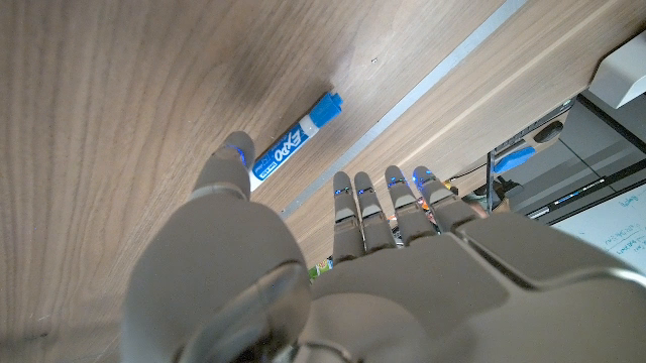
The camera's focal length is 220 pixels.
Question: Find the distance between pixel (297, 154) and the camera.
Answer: Pixel (297, 154) sits about 210 mm away.

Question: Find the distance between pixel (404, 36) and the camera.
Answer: Pixel (404, 36) sits about 157 mm away.

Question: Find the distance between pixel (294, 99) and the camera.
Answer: Pixel (294, 99) sits about 165 mm away.

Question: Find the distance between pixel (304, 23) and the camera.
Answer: Pixel (304, 23) sits about 129 mm away.

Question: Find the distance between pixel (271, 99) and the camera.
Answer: Pixel (271, 99) sits about 159 mm away.

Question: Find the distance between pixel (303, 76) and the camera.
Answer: Pixel (303, 76) sits about 154 mm away.

